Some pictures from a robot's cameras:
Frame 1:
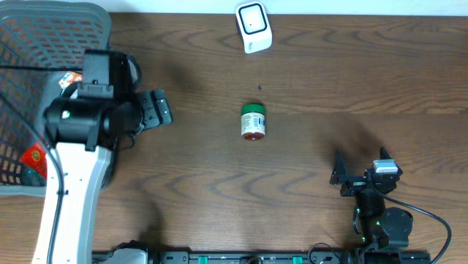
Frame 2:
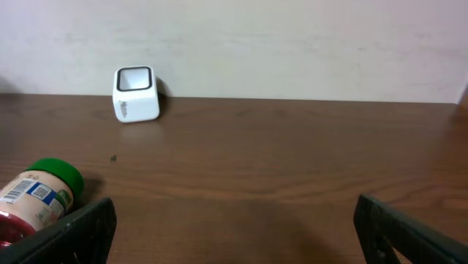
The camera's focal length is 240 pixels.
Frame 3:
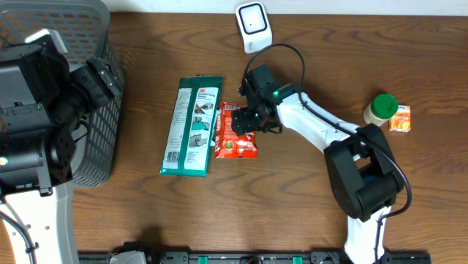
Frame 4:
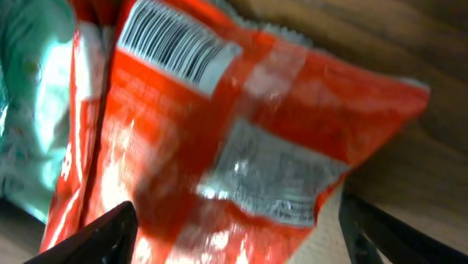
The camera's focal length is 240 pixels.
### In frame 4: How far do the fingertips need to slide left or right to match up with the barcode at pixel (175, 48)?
Looks like 0.7 in left.

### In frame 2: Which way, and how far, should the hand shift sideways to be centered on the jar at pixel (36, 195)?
Just about 8.0 in left.

